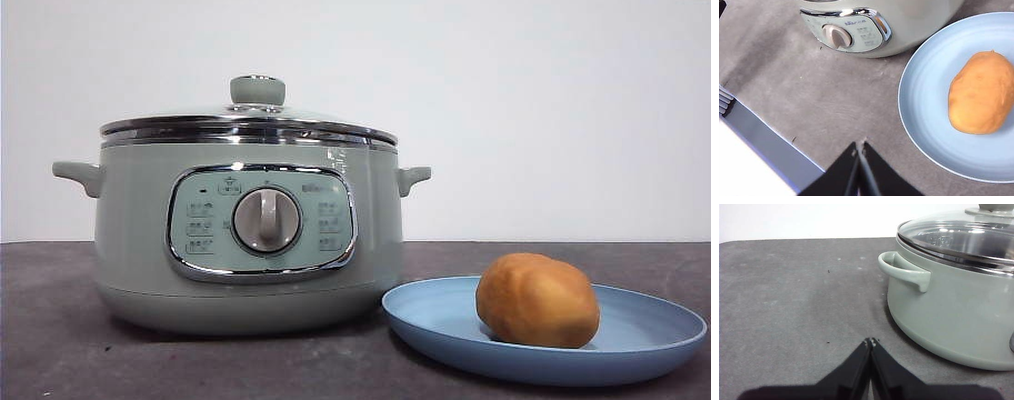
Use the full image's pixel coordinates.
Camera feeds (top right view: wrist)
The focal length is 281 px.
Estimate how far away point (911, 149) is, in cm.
33.5
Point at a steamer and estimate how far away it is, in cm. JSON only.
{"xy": [905, 14], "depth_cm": 32.1}
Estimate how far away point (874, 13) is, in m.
0.310
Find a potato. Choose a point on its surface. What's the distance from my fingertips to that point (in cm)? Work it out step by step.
Where the fingertips would meet: pixel (859, 148), depth ~ 13.4 cm
Potato: pixel (984, 91), depth ~ 26.9 cm
Forward = object depth - fingertip depth = 26.9 - 13.4 = 13.5 cm
Right of the fingertips ~ 11.9 cm
Down from the fingertips ~ -2.8 cm
Distance = sqrt(forward**2 + right**2 + down**2) = sqrt(13.5**2 + 11.9**2 + (-2.8)**2) = 18.2 cm
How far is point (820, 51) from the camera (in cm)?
47.4
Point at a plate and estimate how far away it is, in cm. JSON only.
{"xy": [936, 65], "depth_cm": 36.1}
